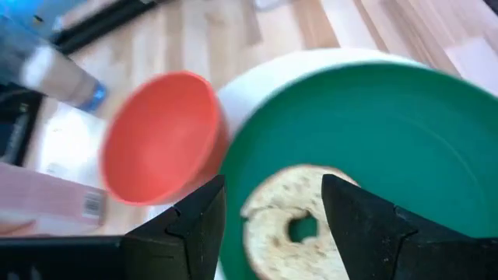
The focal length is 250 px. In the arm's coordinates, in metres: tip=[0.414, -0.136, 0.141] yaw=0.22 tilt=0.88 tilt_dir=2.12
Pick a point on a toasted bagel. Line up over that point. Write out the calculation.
Toasted bagel: pixel (299, 225)
Going straight down, the gripper lands at: (316, 226)
Offset right in the image ≈ -0.015 m
Offset up in the image ≈ 0.002 m
Image right, in the arm's axes = (cos(yaw), sin(yaw)) = (cos(0.22), sin(0.22)) = (0.976, 0.218)
Image up, in the arm's axes = (-sin(yaw), cos(yaw)) = (-0.218, 0.976)
Move = offset right × image right + offset up × image up = -0.015 × (0.976, 0.218) + 0.002 × (-0.218, 0.976) = (-0.015, -0.001) m
Target = tip + move = (0.414, -0.136) + (-0.015, -0.001) = (0.399, -0.137) m
Distance to move = √((-0.015)² + (-0.001)²) = 0.015 m
Lined up before moving (within 0.02 m)? 0.015 < 0.02, so yes
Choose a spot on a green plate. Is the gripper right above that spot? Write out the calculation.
Green plate: pixel (405, 133)
Going straight down, the gripper lands at: (316, 226)
Offset right in the image ≈ 0.085 m
Offset up in the image ≈ 0.076 m
Image right, in the arm's axes = (cos(yaw), sin(yaw)) = (cos(0.22), sin(0.22)) = (0.976, 0.218)
Image up, in the arm's axes = (-sin(yaw), cos(yaw)) = (-0.218, 0.976)
Move = offset right × image right + offset up × image up = 0.085 × (0.976, 0.218) + 0.076 × (-0.218, 0.976) = (0.066, 0.093) m
Target = tip + move = (0.414, -0.136) + (0.066, 0.093) = (0.480, -0.043) m
Distance to move = √(0.066² + 0.093²) = 0.114 m
Lined up (within 0.02 m)? 0.114 ≥ 0.02, so no
